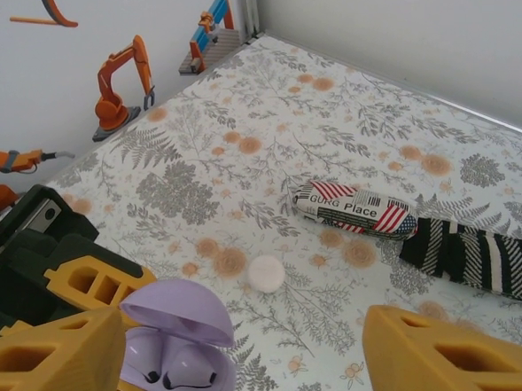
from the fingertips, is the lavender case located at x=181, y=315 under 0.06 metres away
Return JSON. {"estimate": true}
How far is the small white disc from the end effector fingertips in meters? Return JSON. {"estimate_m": 0.358}
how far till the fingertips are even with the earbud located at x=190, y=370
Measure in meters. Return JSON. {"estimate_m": 0.013}
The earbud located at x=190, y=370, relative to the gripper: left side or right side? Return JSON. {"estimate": "left"}
